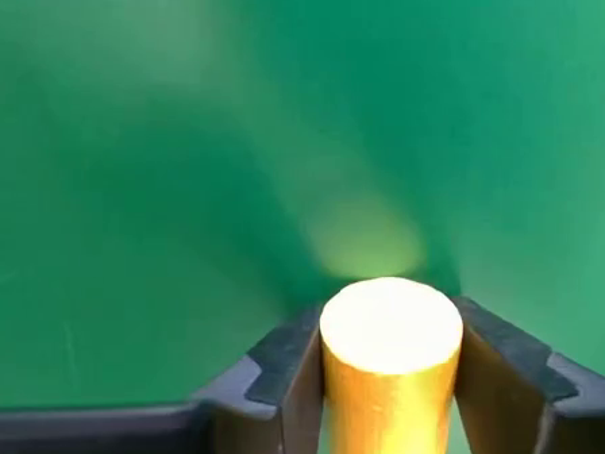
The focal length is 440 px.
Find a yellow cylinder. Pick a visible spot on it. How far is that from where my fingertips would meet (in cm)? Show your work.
Where the fingertips would meet: at (392, 315), depth: about 10.9 cm
Yellow cylinder: at (389, 320), depth: about 9.3 cm
Ahead = object depth - fingertip depth = 9.3 - 10.9 = -1.6 cm
Right of the fingertips: about -0.2 cm
Down from the fingertips: about -0.2 cm
Total distance = sqrt(ahead^2 + right^2 + down^2) = sqrt((-1.6)^2 + (-0.2)^2 + (-0.2)^2) = 1.6 cm
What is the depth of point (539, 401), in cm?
6.1
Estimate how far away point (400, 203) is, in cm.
9.9
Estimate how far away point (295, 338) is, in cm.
8.1
